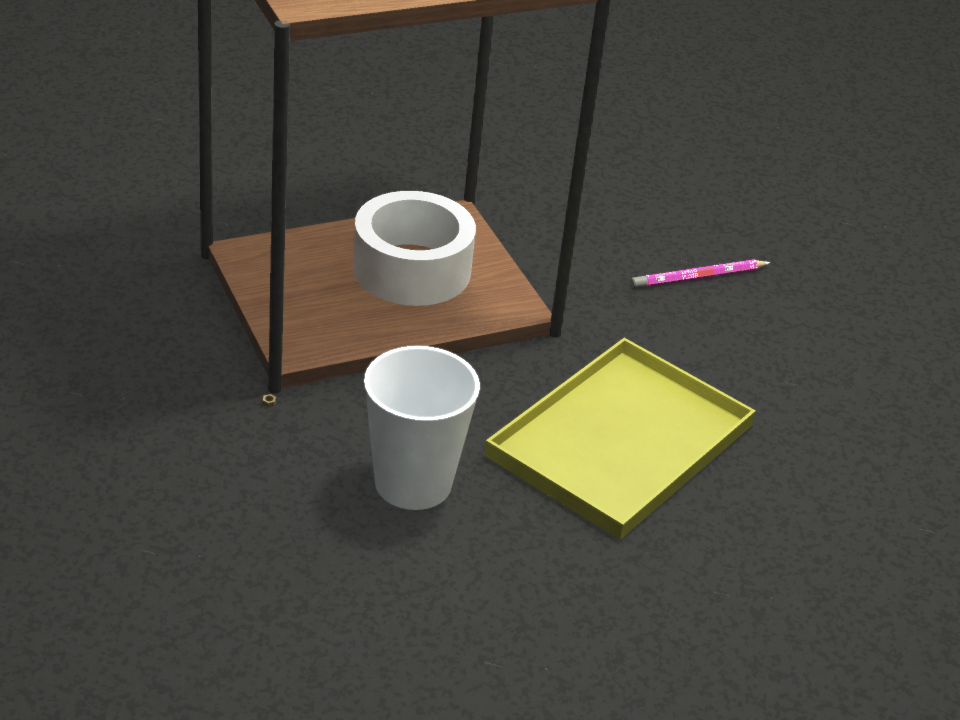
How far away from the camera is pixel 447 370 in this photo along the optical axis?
1.326 meters

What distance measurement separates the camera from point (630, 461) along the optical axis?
139.2 centimetres

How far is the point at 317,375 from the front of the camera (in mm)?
1435

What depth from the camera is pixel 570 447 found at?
139.8 cm

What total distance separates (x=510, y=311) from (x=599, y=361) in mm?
94

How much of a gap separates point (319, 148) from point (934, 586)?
28.82 inches

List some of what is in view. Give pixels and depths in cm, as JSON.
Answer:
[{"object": "pencil", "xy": [696, 273], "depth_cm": 158.9}, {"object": "cup", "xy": [412, 442], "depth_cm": 127.7}]

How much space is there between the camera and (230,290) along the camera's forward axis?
1.502 m

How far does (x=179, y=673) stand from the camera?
3.903ft

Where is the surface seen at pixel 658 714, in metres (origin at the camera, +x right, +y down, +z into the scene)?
(0.121, 0.240, 1.199)

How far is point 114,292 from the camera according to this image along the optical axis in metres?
1.506

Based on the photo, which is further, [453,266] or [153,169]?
[153,169]

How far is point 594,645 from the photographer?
1242mm

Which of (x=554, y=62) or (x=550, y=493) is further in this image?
(x=554, y=62)

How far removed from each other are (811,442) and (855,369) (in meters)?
0.112

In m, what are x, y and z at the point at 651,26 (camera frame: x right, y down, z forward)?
(0.190, -0.370, 1.964)

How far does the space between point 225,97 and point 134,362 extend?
0.424 meters

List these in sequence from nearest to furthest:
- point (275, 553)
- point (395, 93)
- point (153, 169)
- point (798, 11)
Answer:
1. point (275, 553)
2. point (153, 169)
3. point (395, 93)
4. point (798, 11)
